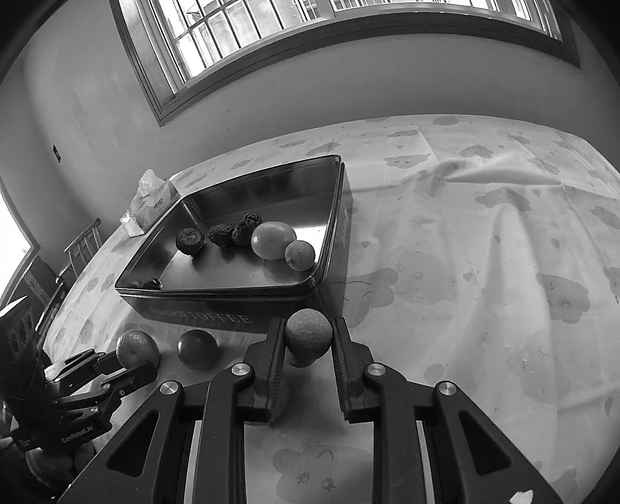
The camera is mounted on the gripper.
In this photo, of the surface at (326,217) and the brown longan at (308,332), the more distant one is the surface at (326,217).
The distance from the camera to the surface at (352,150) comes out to 36.1 centimeters.
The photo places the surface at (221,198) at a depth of 30.2 centimeters.
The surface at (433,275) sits 15.1 centimeters from the camera.
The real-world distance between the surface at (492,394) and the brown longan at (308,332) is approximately 10.7 centimeters.
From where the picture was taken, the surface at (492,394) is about 8.4 centimeters away.
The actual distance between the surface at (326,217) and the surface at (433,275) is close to 12.6 centimeters.
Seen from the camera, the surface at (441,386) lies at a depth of 6.3 centimeters.
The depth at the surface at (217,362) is 15.8 centimeters.
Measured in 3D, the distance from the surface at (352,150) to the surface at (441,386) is 37.8 centimeters.
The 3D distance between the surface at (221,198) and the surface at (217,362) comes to 22.3 centimeters.
